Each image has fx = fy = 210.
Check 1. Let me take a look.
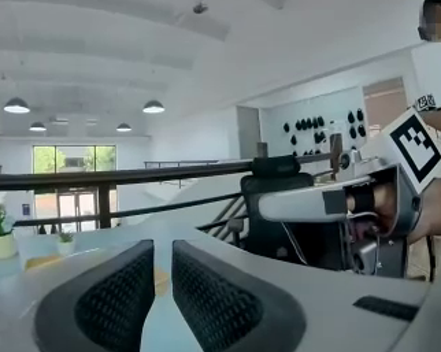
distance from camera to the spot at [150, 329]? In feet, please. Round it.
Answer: 1 ft.
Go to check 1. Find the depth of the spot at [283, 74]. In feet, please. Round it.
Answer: 11 ft.
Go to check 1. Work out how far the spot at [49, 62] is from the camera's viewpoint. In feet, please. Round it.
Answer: 10 ft.
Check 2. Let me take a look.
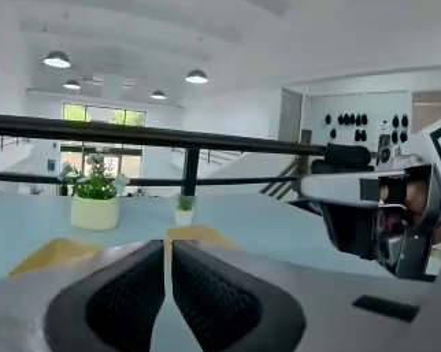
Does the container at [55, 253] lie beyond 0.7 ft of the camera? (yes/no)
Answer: Yes.
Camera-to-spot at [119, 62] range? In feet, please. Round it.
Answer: 16 ft.
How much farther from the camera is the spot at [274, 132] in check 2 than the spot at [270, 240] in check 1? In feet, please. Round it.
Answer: 11 ft.
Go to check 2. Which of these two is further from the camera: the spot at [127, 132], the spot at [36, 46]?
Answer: The spot at [36, 46].
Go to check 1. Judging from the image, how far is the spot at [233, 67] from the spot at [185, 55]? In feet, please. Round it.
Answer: 4 ft.
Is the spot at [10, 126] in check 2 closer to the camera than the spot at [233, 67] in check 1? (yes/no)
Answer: Yes.
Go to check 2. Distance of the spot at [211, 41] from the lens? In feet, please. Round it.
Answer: 15 ft.
